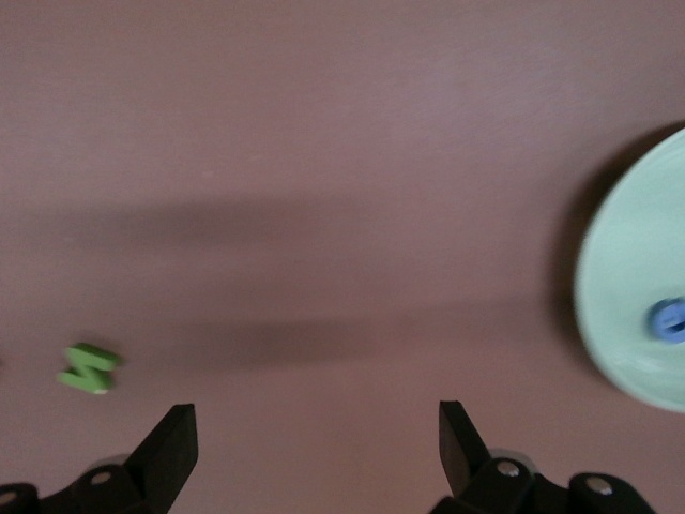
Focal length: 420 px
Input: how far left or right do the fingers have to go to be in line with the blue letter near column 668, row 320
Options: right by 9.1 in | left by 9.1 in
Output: right by 9.1 in
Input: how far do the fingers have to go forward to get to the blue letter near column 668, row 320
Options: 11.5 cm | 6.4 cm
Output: 11.5 cm
